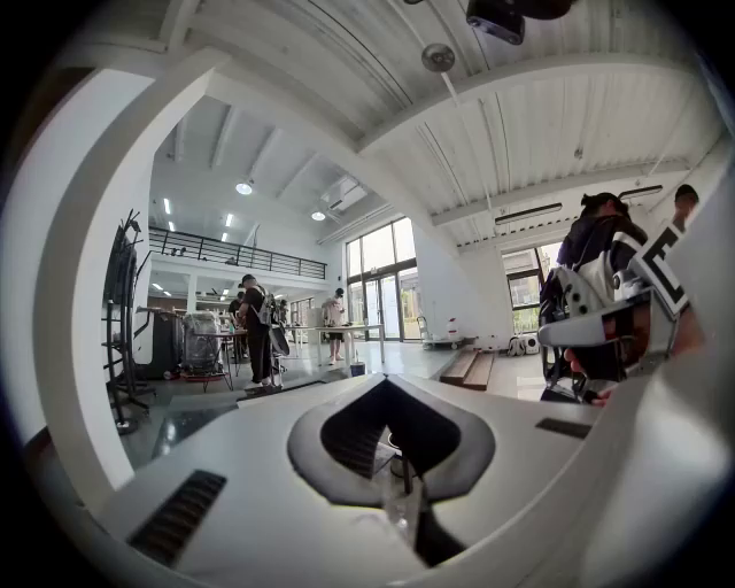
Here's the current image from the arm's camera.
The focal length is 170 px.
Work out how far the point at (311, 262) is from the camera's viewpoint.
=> 6.463 meters
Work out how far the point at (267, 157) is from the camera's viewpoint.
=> 3.538 meters
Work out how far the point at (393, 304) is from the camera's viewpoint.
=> 5.676 meters
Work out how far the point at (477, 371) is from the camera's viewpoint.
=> 2.476 meters
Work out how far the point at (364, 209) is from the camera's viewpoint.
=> 5.533 meters
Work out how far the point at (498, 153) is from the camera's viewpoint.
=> 1.511 meters
